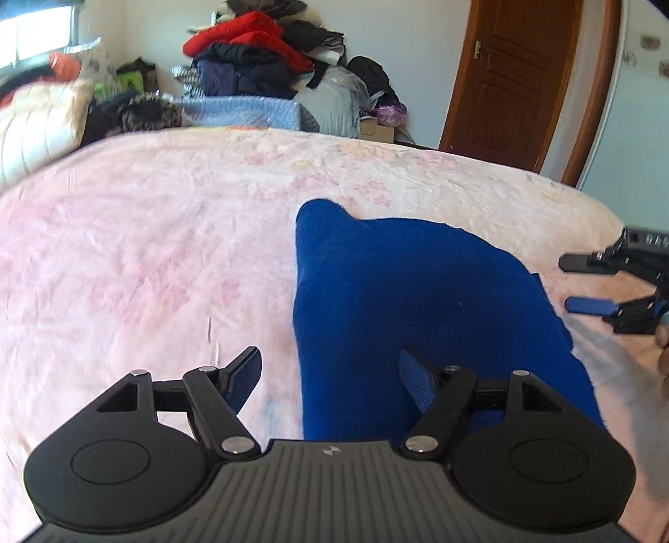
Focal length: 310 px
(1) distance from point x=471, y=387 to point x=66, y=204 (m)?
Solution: 0.464
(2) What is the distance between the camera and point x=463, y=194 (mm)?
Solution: 419
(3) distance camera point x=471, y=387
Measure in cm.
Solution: 8.3
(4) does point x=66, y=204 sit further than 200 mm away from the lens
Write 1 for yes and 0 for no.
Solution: 1
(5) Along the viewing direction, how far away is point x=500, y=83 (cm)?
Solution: 164.8
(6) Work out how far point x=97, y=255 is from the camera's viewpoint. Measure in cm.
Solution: 24.5
